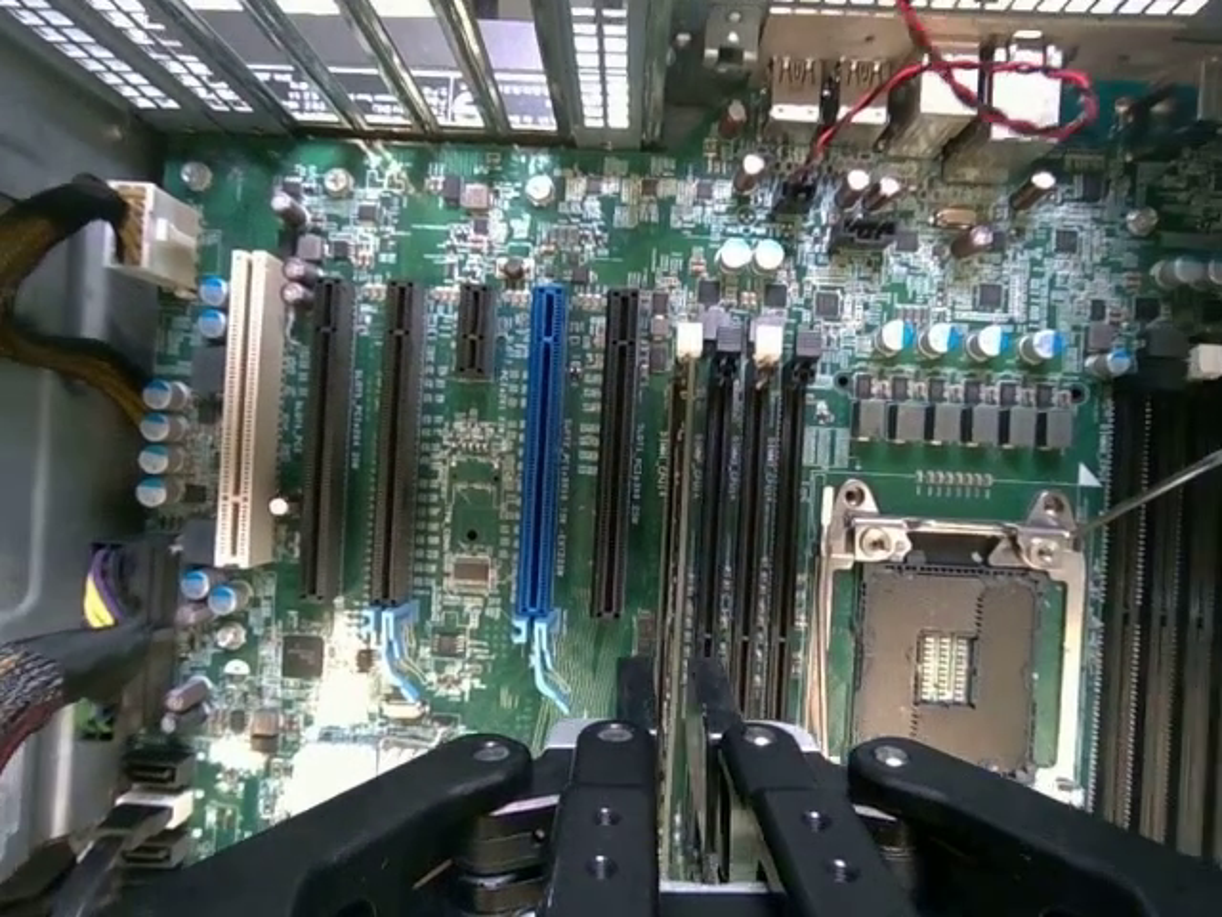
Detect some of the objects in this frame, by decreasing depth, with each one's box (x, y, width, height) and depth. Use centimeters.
green motherboard: [166, 128, 982, 728]; 21.1 cm
red wire: [808, 0, 290, 162]; 17.7 cm
black cable bundle: [0, 176, 145, 246]; 15.0 cm
black cable bundle: [0, 621, 151, 151]; 14.2 cm

